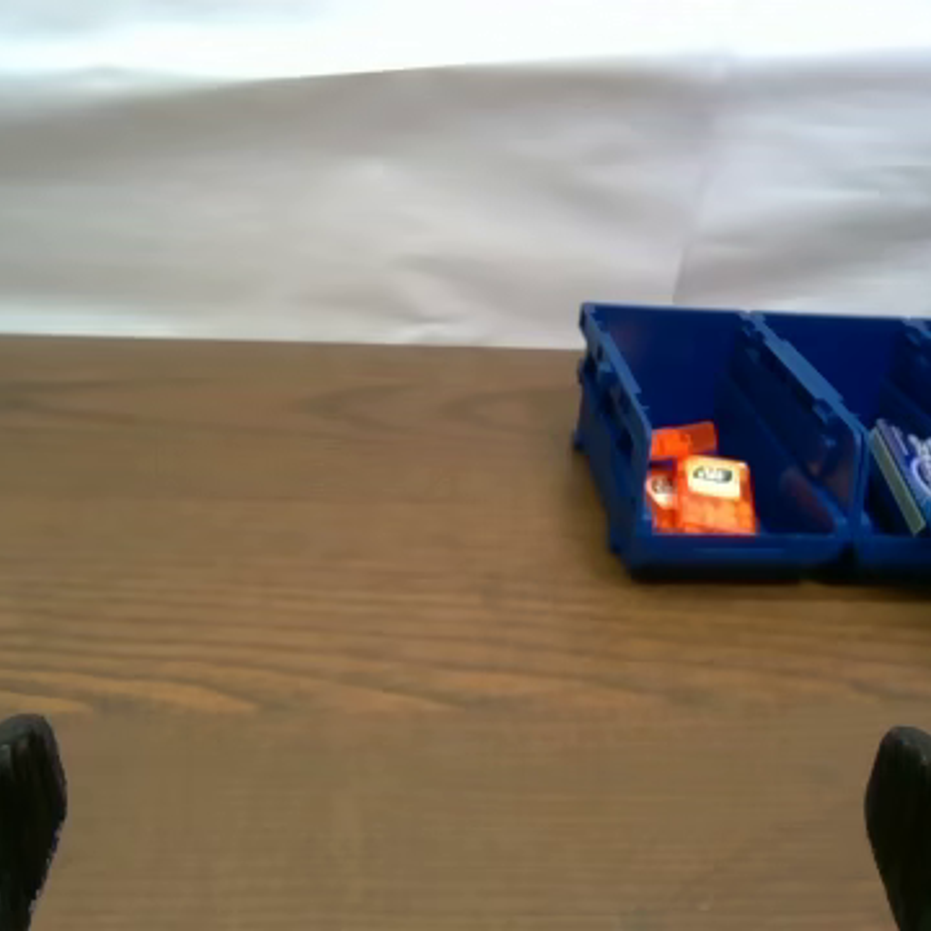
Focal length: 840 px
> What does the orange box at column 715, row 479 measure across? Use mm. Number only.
35
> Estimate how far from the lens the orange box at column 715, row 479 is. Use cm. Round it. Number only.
41
